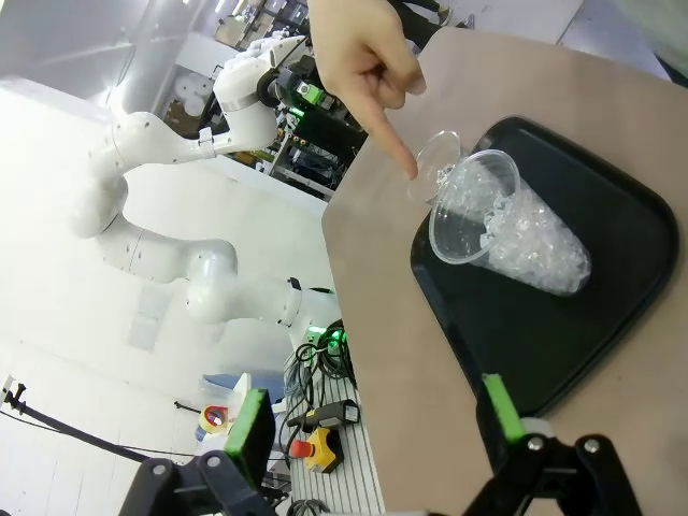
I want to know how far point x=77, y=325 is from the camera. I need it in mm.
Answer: approx. 1466 mm
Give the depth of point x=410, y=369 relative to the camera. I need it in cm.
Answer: approx. 53.6 cm
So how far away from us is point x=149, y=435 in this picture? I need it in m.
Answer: approx. 1.567 m
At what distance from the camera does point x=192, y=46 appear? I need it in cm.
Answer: approx. 392.7 cm
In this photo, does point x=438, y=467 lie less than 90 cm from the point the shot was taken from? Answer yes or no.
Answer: yes
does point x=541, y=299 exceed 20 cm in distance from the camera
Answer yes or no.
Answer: yes
